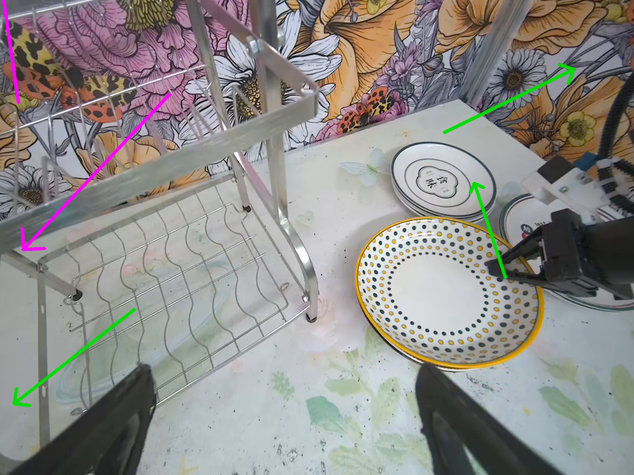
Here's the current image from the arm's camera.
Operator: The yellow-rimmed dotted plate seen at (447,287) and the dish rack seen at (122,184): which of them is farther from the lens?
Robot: It's the yellow-rimmed dotted plate.
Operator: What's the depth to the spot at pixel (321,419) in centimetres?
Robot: That's 33.8 cm.
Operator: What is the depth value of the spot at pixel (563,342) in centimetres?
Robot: I'd estimate 41.2 cm.
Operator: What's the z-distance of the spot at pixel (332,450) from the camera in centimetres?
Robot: Roughly 32.4 cm from the viewpoint.
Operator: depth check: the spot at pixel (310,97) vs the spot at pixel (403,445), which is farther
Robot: Looks like the spot at pixel (403,445).
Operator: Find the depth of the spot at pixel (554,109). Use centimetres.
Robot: About 63.1 cm from the camera.
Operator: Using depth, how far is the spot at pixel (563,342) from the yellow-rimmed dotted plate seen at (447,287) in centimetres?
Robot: Roughly 15.5 cm in a straight line.
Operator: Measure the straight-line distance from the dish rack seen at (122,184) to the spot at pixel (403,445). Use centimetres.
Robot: Close to 38.4 cm.
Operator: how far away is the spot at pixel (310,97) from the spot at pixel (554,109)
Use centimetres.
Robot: About 74.4 cm.
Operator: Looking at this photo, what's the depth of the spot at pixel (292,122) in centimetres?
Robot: Maybe 12.5 cm.
